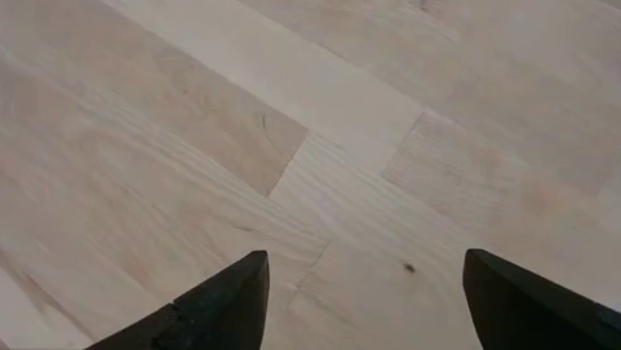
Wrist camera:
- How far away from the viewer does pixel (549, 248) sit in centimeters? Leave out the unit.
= 21
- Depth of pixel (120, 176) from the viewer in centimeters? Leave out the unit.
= 28
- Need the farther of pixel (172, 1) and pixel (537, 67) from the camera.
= pixel (172, 1)
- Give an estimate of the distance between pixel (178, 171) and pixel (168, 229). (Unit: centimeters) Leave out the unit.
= 4
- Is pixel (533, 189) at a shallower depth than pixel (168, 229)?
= Yes.
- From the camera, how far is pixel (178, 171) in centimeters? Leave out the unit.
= 27
